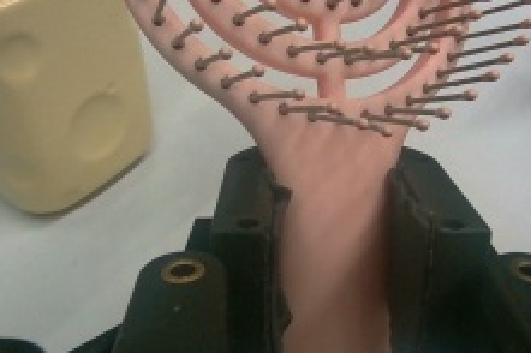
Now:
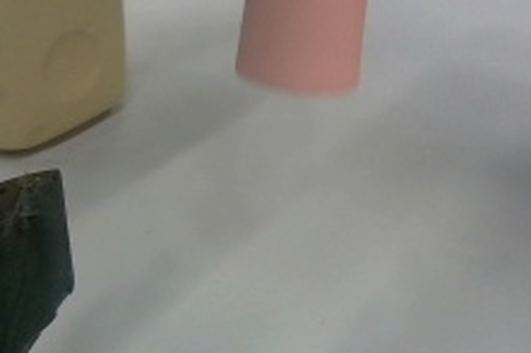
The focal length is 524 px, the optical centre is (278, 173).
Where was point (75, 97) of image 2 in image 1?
[104, 154]
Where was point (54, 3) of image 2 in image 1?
[73, 75]
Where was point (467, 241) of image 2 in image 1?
hidden
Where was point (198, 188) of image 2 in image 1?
hidden
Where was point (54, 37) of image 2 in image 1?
[77, 105]
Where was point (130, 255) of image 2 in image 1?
hidden
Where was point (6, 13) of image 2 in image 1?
[28, 95]
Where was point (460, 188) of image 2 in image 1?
[498, 211]
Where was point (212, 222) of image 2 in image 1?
hidden
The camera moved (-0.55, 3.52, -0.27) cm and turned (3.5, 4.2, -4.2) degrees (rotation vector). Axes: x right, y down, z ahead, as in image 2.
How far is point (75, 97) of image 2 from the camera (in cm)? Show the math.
Same point in image 1: (104, 154)
Lens distortion: small
Corrected for the turn = (104, 154) rotated by (-3.5, -4.2, 4.2) degrees = (61, 171)
Parallax in y = 171 - 97 = 74 px
Pixels from centre = 171 - 173 = -2 px
Depth = (focal length * move down - pixels from centre * move ahead) / parallax = (524 * 3.52 - (-2) * (-0.27)) / 74 = (1844.48 - 0.54) / 74 = 1843.94 / 74 = 24.9 cm
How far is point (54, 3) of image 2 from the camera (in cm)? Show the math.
Same point in image 1: (73, 75)
Lens distortion: small
Corrected for the turn = (73, 75) rotated by (-3.5, -4.2, 4.2) degrees = (37, 89)
Parallax in y = 89 - 3 = 86 px
Pixels from centre = 89 - 173 = -84 px
Depth = (focal length * move down - pixels from centre * move ahead) / parallax = (524 * 3.52 - (-84) * (-0.27)) / 86 = (1844.48 - 22.68) / 86 = 1821.8 / 86 = 21.2 cm
